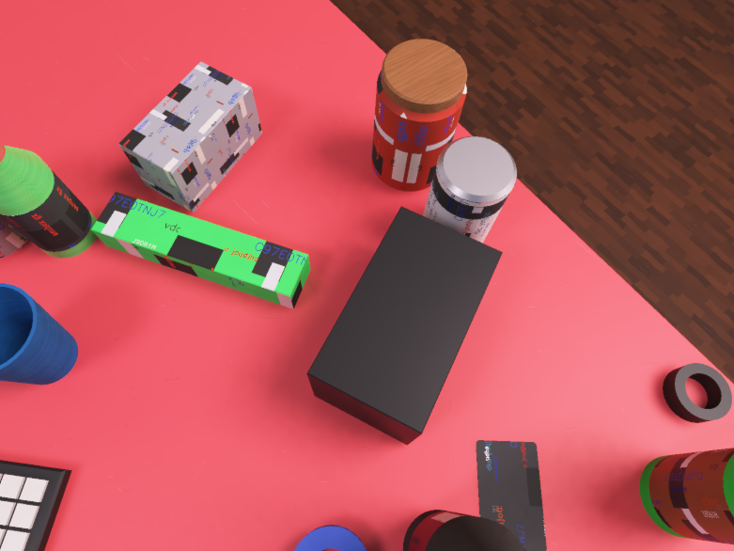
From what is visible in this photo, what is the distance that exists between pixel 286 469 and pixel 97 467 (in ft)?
0.521

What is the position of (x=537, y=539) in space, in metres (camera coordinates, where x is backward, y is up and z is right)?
(-0.412, -0.217, 0.140)

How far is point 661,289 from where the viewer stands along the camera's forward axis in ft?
4.872

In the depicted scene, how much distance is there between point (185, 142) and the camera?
47.1 centimetres

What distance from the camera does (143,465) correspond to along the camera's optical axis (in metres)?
0.424

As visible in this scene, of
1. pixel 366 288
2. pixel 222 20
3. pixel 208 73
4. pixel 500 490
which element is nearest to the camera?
pixel 366 288

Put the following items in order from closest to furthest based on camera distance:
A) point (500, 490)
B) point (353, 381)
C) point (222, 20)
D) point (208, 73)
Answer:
point (353, 381) < point (500, 490) < point (208, 73) < point (222, 20)

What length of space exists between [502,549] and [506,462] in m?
0.190

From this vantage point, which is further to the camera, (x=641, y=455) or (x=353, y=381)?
(x=641, y=455)

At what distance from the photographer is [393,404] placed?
359 millimetres

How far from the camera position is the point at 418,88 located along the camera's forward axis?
1.387 ft

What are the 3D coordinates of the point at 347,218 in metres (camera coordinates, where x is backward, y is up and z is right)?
(-0.526, 0.060, -0.021)

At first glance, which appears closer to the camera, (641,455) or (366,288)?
(366,288)

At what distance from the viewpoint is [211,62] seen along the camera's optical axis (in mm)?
605

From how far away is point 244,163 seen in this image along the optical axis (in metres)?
0.549

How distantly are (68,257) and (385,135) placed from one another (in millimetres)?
334

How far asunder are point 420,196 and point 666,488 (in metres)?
0.342

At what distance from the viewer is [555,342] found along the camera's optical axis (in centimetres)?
48.1

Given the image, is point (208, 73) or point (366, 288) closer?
point (366, 288)

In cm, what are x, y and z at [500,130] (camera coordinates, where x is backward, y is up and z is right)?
(-169.8, 49.2, 45.3)

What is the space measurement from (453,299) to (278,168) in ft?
0.865

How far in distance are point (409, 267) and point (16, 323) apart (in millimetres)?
345

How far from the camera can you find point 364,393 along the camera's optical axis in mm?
361
